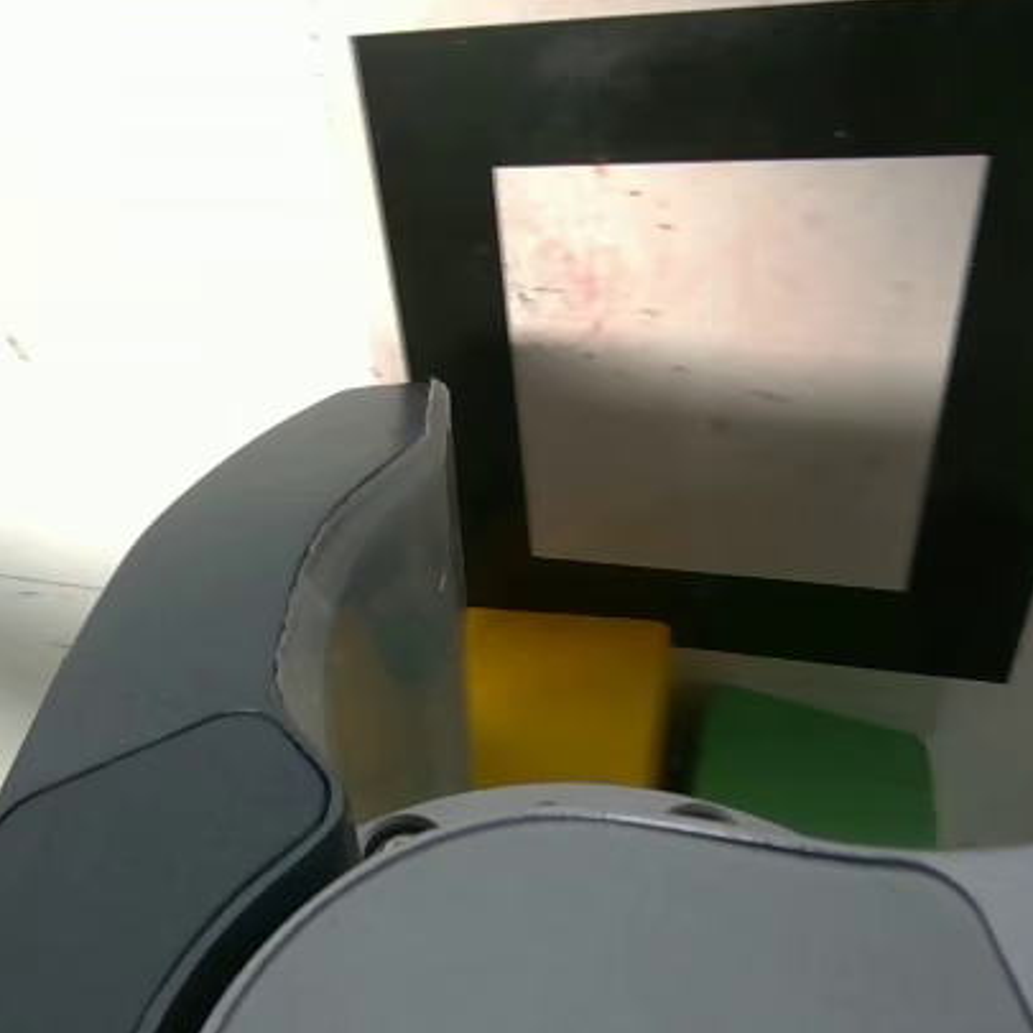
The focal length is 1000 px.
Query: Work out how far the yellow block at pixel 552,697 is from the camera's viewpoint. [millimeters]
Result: 168
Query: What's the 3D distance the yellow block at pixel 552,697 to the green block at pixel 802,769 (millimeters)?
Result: 46
